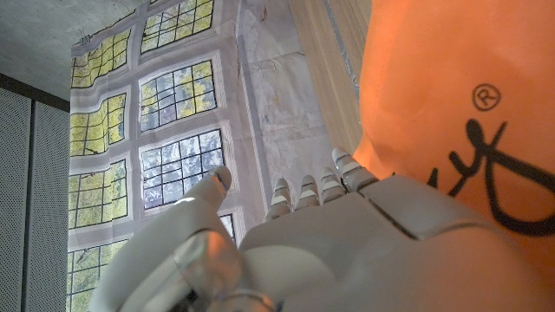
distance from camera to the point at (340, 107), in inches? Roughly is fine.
About 15 inches.
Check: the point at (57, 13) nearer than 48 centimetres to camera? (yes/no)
No.
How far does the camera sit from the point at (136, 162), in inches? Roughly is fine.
Estimated at 24 inches.
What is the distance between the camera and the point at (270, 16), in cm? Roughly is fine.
63 centimetres, roughly.
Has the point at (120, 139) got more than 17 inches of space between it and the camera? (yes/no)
Yes.
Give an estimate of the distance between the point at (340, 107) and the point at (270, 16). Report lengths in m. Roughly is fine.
roughly 0.45 metres
